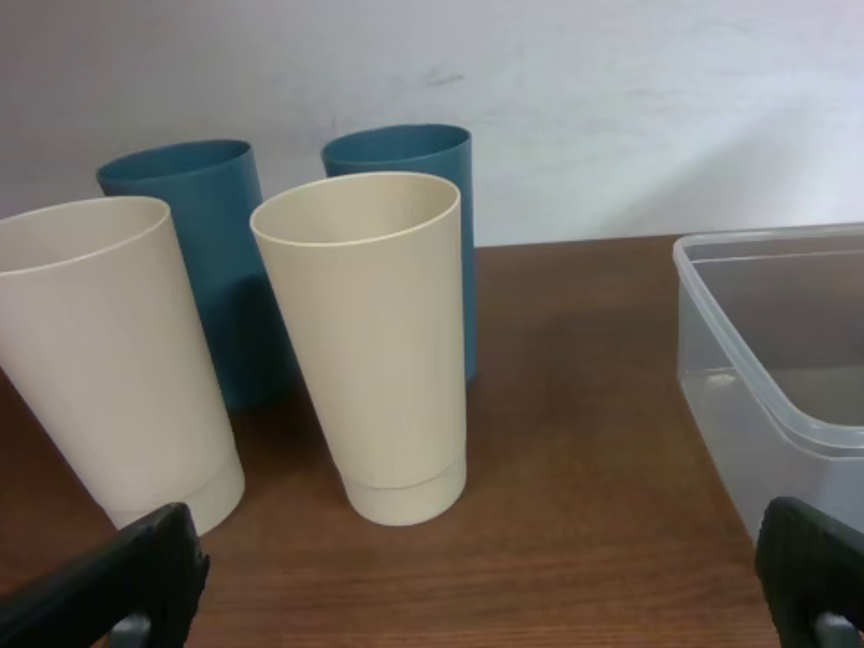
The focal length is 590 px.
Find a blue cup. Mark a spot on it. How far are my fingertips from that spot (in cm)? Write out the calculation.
Where the fingertips would meet: pixel (480, 532), depth ≈ 9.5 cm
Blue cup: pixel (198, 173), depth ≈ 32.4 cm
Forward = object depth − fingertip depth = 32.4 − 9.5 = 22.9 cm
Right of the fingertips ≈ -15.9 cm
Down from the fingertips ≈ -11.8 cm
Distance = √(forward² + right² + down²) = √(22.9² + (-15.9)² + (-11.8)²) = 30.3 cm
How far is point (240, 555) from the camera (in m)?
0.302
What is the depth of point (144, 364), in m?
0.254
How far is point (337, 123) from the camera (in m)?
0.566
